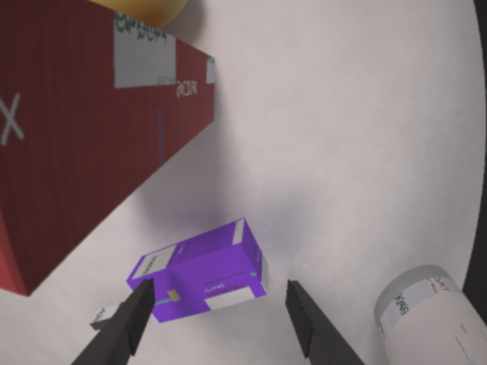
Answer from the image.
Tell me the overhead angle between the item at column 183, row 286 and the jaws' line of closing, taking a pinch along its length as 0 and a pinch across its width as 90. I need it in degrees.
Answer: 27 degrees.
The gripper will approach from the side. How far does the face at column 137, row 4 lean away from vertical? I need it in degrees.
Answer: 41 degrees.
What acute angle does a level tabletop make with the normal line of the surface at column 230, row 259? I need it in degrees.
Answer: 90 degrees.
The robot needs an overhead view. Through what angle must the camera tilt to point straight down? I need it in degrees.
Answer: 19 degrees.
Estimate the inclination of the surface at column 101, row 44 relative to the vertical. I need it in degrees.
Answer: 0 degrees.
